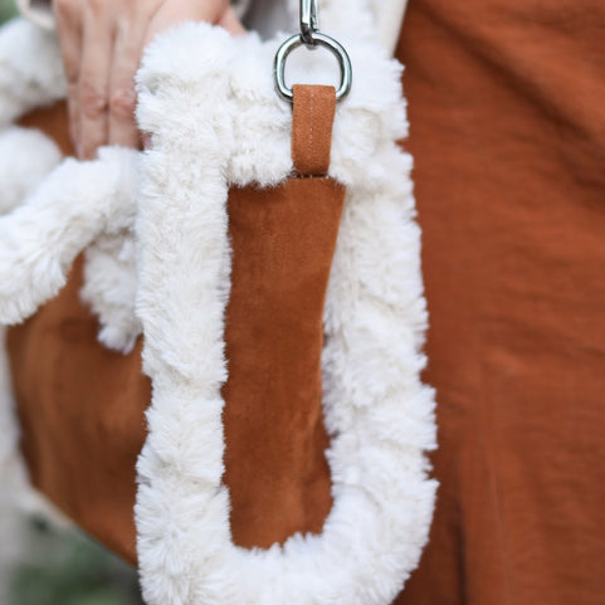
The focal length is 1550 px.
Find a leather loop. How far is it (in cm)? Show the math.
Pixel: (312, 128)
Edges: (310, 177), (315, 84)
Size in pixels = sqrt((315 - 310)**2 + (177 - 84)**2) = 93 px
Physical size ~ 3.1 cm
Distance = focal length * physical size / size in pixels = 1550 * 3.1 / 93 = 51.7 cm
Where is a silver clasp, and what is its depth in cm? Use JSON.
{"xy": [310, 25], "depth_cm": 54.1}
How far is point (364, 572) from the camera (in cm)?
55.0
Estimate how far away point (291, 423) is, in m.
0.546
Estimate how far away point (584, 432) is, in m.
0.564
